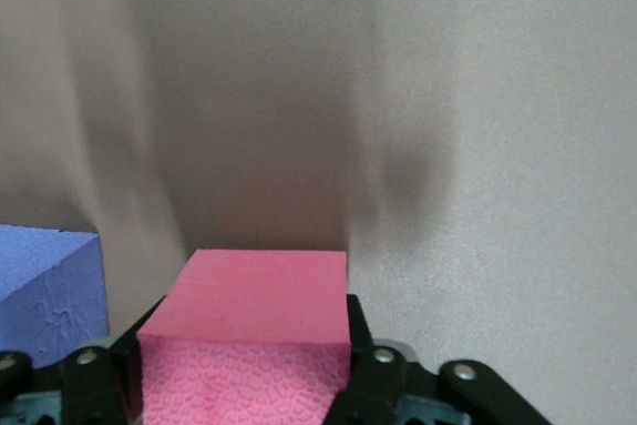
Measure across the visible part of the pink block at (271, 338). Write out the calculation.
Real size ≈ 5.9 cm
Edges: (139, 338), (349, 338)
Apparent size = 349 - 139 = 210 px
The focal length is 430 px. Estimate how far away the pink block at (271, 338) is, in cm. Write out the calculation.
Depth = focal length · real size / apparent size = 430 · 5.9 / 210 = 12.1 cm
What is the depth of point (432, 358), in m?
0.176
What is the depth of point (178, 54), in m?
0.165
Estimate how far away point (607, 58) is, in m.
0.139
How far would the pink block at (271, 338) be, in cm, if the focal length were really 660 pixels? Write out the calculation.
Depth = focal length · real size / apparent size = 660 · 5.9 / 210 = 18.5 cm
